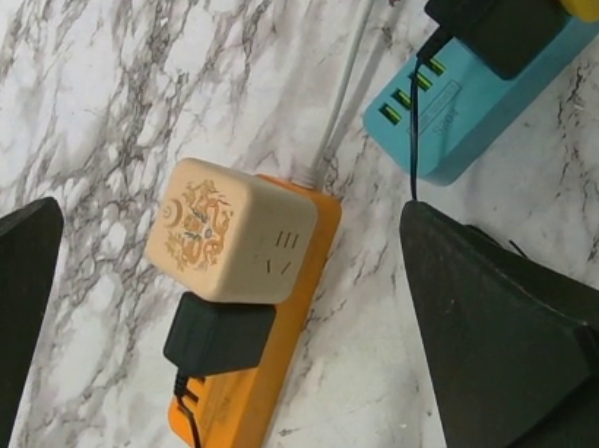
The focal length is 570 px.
- Depth-wise, which is further back, the teal power strip at 471,104 or the black adapter at 496,5?
A) the black adapter
B) the teal power strip
- B)
- Do you know how wide the cream cube socket at 230,235 is?
A) 16.1 centimeters
B) 7.4 centimeters
- B)
- The cream cube socket at 230,235 and the orange power strip at 233,406: which one is nearer to the camera?
A) the cream cube socket
B) the orange power strip
- A)
